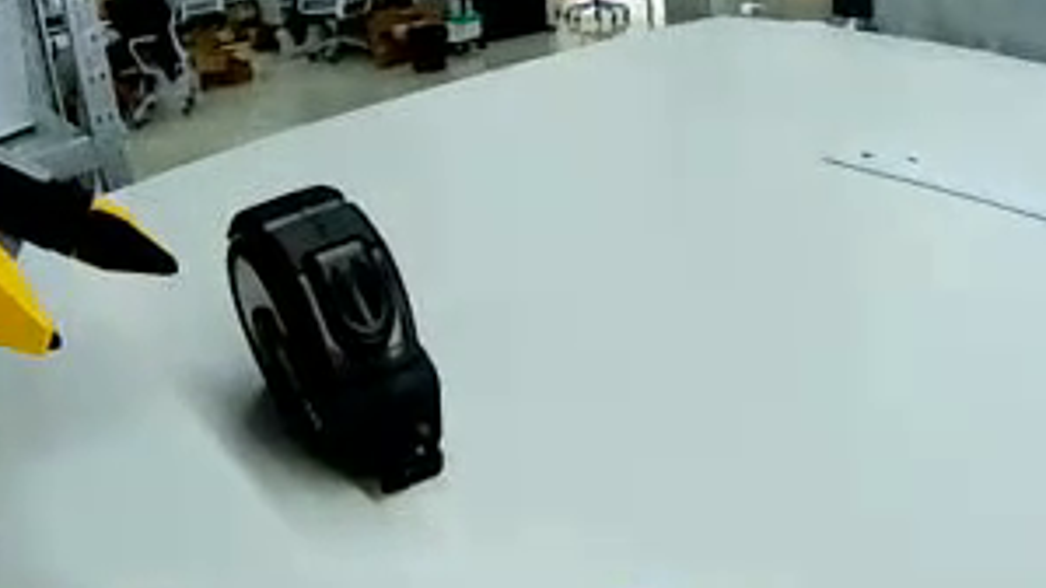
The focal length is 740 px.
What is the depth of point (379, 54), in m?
4.854
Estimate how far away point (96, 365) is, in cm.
33.7
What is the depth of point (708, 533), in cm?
19.8
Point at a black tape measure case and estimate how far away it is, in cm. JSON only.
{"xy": [320, 295], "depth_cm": 23.2}
